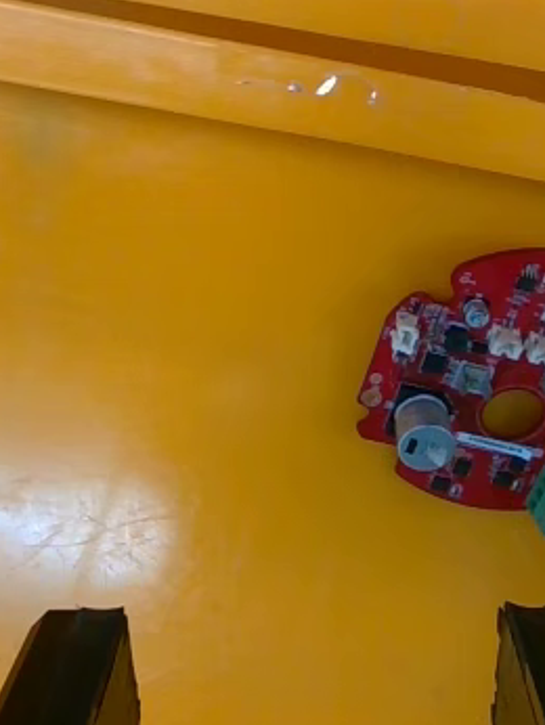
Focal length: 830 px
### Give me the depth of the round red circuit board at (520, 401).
0.243 m

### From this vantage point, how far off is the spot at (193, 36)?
0.145 m

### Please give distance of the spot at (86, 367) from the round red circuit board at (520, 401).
0.128 m

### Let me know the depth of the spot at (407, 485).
0.263 m

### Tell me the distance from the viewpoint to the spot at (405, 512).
0.268 m

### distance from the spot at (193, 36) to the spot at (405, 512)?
0.172 m

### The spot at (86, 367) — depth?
0.247 m

